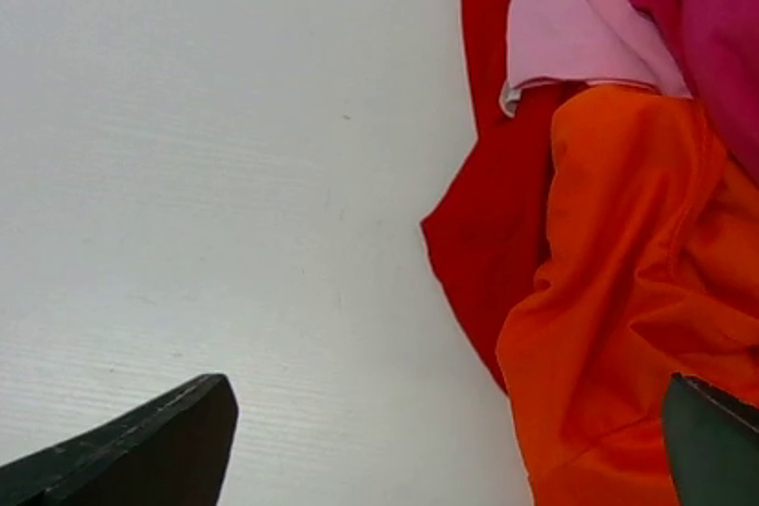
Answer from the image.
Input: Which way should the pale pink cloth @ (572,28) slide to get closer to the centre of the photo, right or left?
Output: left
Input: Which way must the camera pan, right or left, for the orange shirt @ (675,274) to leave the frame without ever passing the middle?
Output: left
